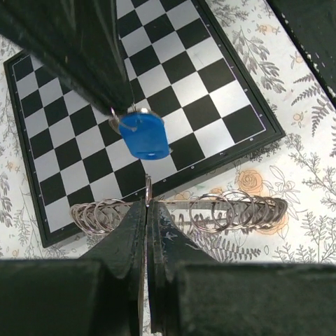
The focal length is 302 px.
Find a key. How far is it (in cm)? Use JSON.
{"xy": [144, 136], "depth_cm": 14.8}
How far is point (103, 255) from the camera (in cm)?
8.1
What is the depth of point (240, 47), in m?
0.381
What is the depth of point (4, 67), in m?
0.484
